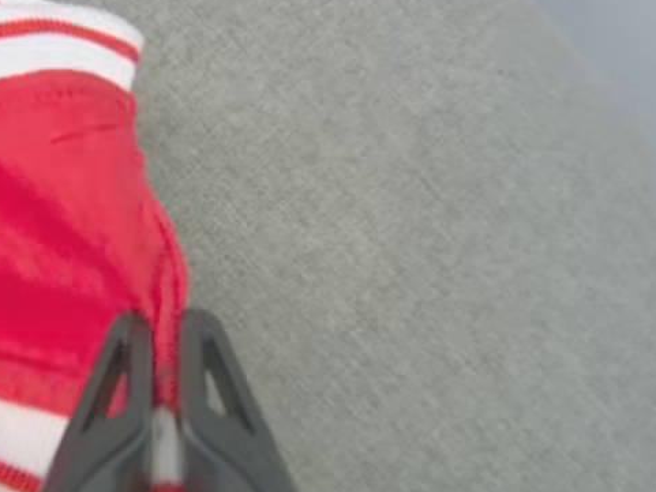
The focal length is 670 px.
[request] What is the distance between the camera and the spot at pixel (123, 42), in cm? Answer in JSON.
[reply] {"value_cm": 13.8}
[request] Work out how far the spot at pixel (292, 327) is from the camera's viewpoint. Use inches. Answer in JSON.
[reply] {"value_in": 8.1}
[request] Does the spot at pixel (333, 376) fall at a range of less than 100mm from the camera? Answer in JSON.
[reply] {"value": false}
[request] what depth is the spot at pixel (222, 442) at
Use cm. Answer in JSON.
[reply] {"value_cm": 7.6}
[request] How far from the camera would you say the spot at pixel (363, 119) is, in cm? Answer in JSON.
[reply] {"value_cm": 23.6}
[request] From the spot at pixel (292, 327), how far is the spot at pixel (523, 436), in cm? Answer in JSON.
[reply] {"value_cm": 9.0}
